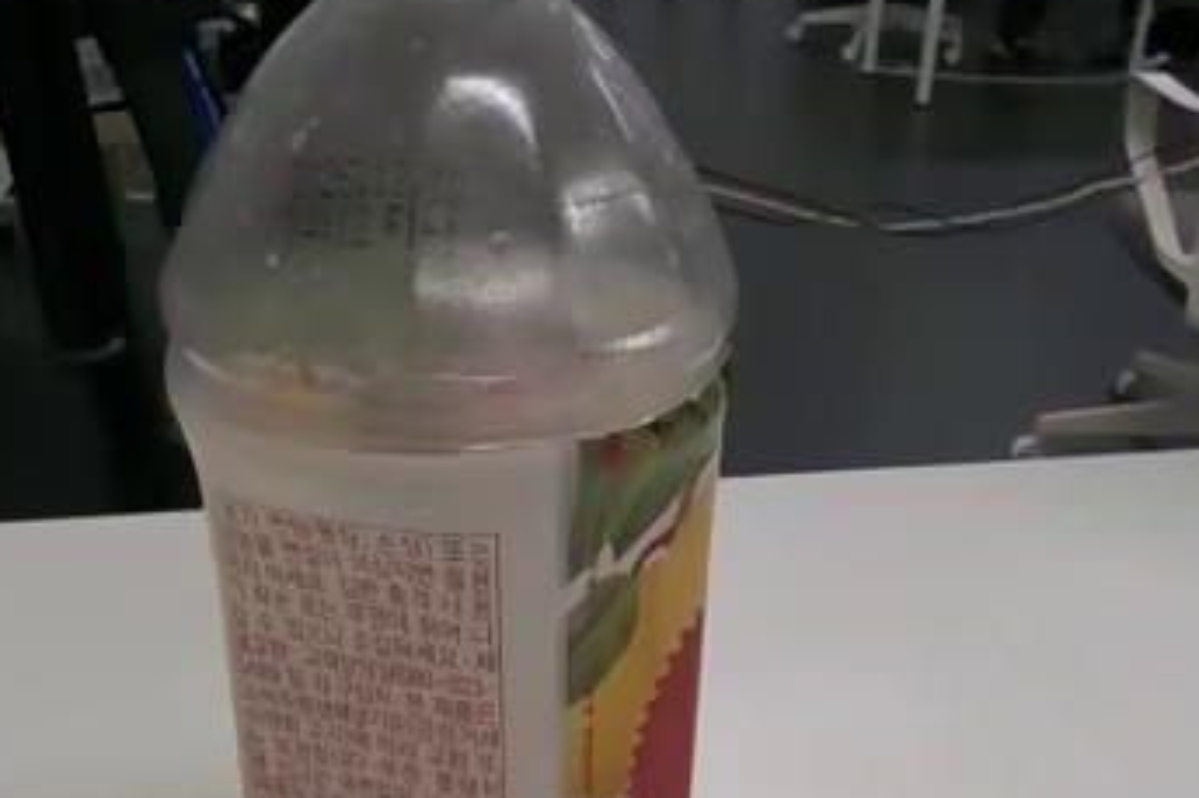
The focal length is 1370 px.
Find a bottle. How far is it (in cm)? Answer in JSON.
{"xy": [461, 493], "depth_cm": 14.1}
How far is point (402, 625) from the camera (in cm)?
15.2
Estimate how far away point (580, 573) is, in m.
0.153
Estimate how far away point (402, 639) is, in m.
0.153
